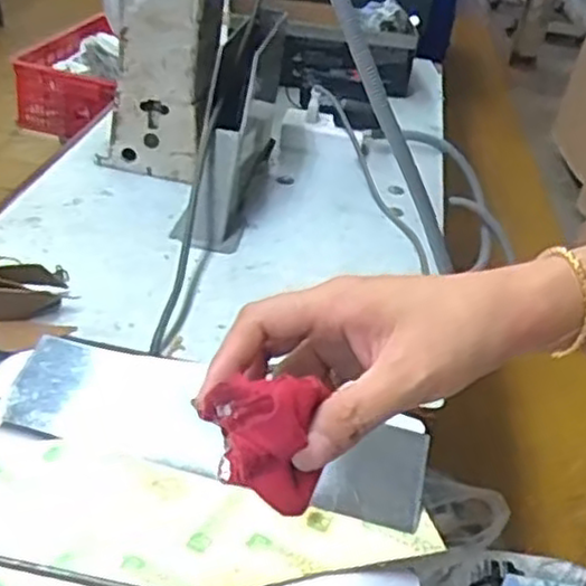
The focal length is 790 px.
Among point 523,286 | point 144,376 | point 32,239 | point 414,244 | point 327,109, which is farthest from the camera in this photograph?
point 327,109

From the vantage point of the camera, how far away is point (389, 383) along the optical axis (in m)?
0.32

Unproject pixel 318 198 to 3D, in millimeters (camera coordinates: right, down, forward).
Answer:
(32, -121, 1001)

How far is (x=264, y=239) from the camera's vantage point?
90.2 cm

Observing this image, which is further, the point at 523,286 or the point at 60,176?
the point at 60,176

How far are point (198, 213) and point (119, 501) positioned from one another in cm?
39.4

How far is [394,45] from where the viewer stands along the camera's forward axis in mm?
1303

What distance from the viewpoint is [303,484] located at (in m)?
0.32

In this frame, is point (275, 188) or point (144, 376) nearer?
point (144, 376)

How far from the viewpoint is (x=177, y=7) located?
2.883 ft

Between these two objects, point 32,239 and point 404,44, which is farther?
point 404,44

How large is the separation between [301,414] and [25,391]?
1.236 ft

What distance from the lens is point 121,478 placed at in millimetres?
576

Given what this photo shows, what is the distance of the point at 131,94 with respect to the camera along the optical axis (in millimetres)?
949

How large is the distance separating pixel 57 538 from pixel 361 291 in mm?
308

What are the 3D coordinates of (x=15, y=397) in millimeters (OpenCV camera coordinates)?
(-214, 80, 611)

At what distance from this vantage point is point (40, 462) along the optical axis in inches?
22.82

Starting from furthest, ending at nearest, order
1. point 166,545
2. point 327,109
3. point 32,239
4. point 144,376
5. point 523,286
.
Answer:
point 327,109 > point 32,239 > point 144,376 > point 166,545 > point 523,286

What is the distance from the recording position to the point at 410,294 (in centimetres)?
32.8

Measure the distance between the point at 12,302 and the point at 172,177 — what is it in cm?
35.4

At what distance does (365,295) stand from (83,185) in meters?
0.70

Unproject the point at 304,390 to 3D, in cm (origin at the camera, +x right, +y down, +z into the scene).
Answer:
(0.5, 3.9, 31.2)

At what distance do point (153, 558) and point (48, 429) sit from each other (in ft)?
0.46
